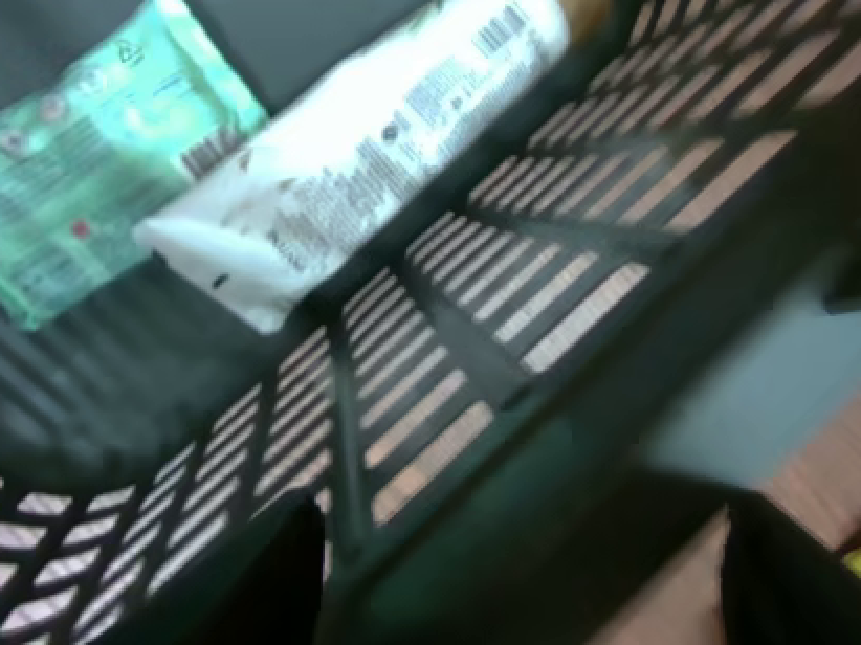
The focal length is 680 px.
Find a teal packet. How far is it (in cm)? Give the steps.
Location: (28, 197)
Edges: (32, 95), (141, 259)
Span in pixels = √((141 − 32)² + (259 − 95)²) = 197 px
Physical span ≈ 7.4 cm
Depth = focal length × physical span ÷ span in pixels = 680 × 7.4 ÷ 197 = 25.5 cm
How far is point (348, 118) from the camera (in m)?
0.264
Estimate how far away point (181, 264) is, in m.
0.260
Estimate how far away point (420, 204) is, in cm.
30.1
